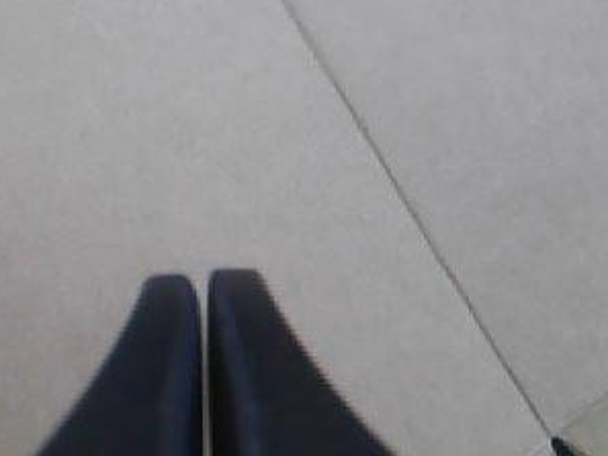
Relative to the camera, is the spot at pixel x=181, y=338 farther off than the spot at pixel x=138, y=123?
Answer:
no
Please determine how far apart the spot at pixel x=404, y=332 and the spot at pixel x=584, y=160 are. No need to be exact.
Answer:
about 77 mm
At what distance from the camera does the spot at pixel x=21, y=109 appear? No need to be exact.
Answer:
about 283 mm
how far away is the spot at pixel x=105, y=76 from the camera in this shot
No need to be exact.
Answer:
about 288 mm
Looking at this photo, what's the depth of the spot at pixel x=404, y=332? No need to be exact.
Answer:
about 307 mm
Please tell me the depth of the spot at pixel x=584, y=160 as seen from the camera. No need to be exact.
Answer:
about 321 mm
